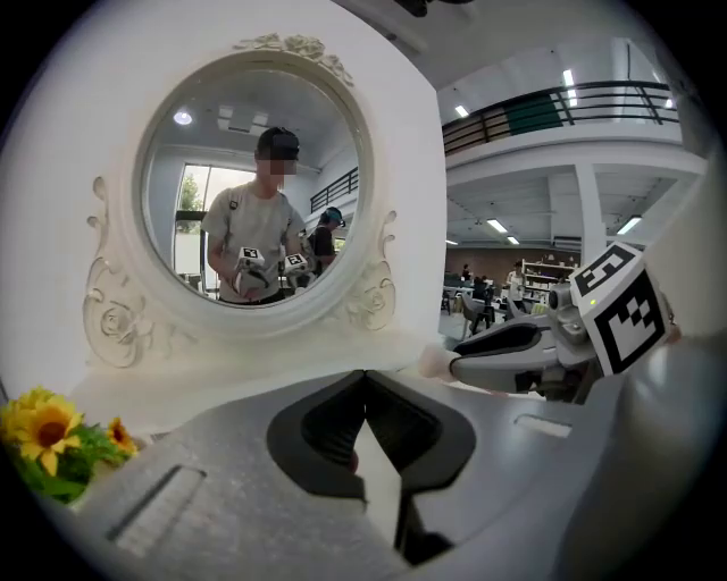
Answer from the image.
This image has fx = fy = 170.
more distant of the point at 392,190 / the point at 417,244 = the point at 417,244
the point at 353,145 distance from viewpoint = 350 millimeters
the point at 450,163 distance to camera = 2111 millimeters
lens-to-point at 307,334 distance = 326 millimeters
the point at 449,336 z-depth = 2589 millimeters
